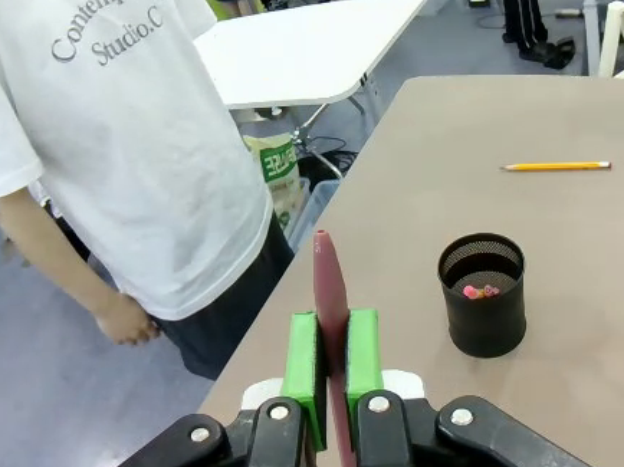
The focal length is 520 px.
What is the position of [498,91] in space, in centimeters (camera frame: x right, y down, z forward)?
(32.7, -24.9, 85.3)

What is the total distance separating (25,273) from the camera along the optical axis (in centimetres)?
275.7

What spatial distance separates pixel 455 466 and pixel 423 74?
298.1 cm

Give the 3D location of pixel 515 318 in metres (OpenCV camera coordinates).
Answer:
(0.196, 0.084, 0.474)

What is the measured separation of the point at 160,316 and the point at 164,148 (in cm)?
27.9

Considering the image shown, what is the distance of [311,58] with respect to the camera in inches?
47.15

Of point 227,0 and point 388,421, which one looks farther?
point 227,0

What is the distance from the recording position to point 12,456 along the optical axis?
1790 millimetres

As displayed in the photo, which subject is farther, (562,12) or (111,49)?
(562,12)

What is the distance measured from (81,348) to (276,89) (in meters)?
1.62

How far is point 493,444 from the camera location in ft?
0.30

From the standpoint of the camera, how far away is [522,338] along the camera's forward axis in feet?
1.66

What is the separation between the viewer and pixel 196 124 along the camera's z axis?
70.1 cm

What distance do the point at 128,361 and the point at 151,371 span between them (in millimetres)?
143

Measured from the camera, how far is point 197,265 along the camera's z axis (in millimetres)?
753

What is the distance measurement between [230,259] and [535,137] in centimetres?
50.3

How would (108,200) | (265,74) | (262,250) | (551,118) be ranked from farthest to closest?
(265,74) → (262,250) → (551,118) → (108,200)

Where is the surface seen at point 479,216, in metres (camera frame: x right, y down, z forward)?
(0.217, -0.021, 0.654)

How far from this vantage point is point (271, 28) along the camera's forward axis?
147.0 centimetres

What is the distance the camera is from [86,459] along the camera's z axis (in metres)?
1.69

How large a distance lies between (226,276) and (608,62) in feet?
3.69

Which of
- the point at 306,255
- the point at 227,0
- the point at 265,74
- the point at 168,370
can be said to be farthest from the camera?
the point at 227,0

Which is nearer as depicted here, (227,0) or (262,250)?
(262,250)
